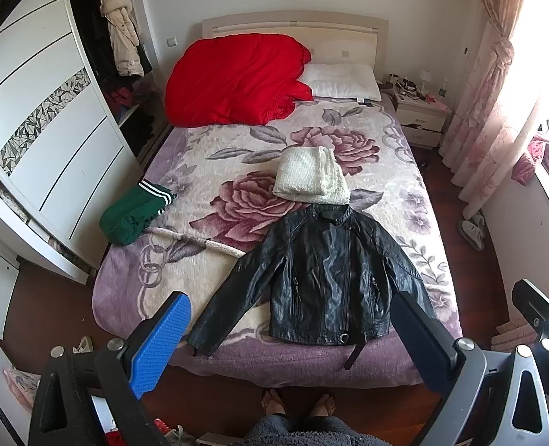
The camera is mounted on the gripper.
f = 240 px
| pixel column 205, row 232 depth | 0.85 m |
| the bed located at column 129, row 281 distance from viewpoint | 0.78 m |
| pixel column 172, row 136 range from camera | 1.22 m |
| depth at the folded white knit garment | 0.87 m |
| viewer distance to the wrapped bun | not visible |
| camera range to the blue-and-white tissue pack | not in this picture |
